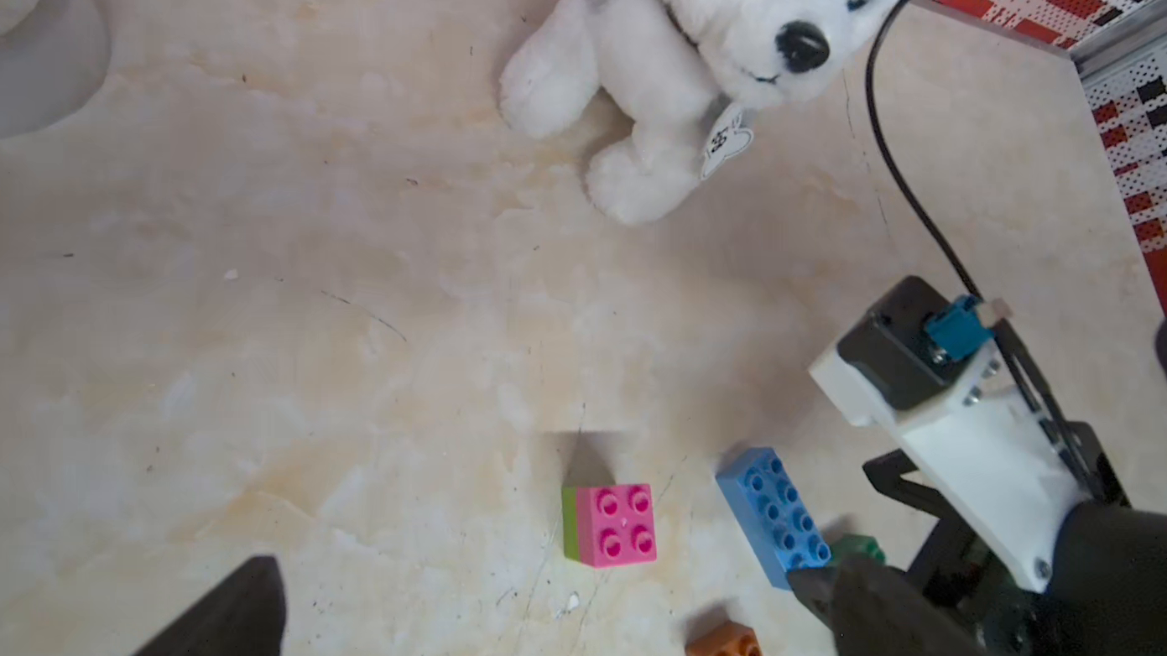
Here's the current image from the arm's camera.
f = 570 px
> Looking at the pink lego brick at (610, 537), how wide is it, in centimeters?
about 4.3 centimeters
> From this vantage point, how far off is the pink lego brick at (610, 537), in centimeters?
about 25.2 centimeters
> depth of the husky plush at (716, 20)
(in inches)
about 9.0 inches
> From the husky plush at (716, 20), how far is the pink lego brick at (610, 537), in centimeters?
about 21.1 centimeters
